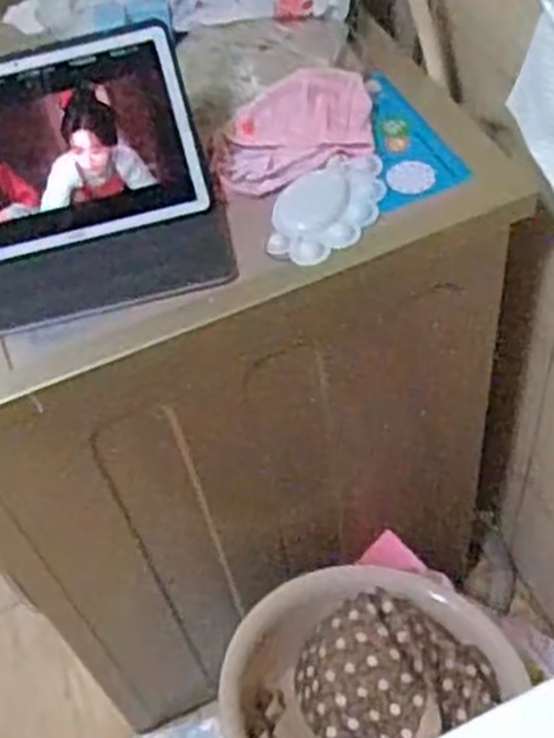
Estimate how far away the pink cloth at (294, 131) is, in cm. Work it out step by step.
Opposite edges: (214, 159), (371, 97)
True size ≈ 16.9 cm
Size in the image = √((371 - 214)² + (159 - 97)²) = 169 px
Focal length ≈ 910 px
Depth = focal length · true size / size in the image = 910 · 16.9 / 169 = 91.0 cm
